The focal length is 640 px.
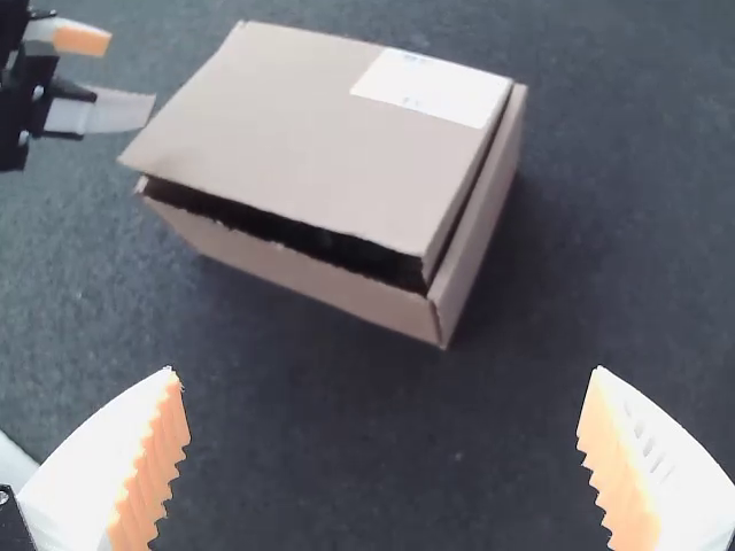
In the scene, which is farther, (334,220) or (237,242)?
(237,242)

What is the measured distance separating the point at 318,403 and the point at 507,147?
0.17 metres

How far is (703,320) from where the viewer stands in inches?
13.16

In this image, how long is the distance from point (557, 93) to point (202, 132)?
23.8cm

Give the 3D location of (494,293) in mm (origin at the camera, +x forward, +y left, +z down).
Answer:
(361, -68, 2)

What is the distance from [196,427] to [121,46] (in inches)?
13.68

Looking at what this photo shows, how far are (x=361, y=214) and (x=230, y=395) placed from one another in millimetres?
155

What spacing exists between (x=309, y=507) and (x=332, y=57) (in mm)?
250

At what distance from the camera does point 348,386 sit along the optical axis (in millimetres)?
356

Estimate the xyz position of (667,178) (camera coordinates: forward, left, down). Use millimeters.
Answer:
(367, -190, -72)

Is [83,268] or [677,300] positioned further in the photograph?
[83,268]

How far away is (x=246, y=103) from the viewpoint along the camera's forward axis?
31.1 cm

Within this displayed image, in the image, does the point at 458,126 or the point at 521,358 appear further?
the point at 521,358

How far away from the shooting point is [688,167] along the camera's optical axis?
0.37m

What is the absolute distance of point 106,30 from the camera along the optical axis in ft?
1.64

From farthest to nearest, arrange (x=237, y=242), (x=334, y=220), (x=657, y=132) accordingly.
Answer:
(x=657, y=132), (x=237, y=242), (x=334, y=220)

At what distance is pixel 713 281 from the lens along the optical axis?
1.118 feet

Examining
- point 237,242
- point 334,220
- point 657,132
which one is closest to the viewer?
point 334,220

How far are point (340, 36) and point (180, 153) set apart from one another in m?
0.20

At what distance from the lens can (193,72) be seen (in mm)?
455

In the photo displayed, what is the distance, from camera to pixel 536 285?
358mm

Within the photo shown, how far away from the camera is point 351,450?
34.4cm

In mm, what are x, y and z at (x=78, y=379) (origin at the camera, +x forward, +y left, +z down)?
(384, 203, 61)
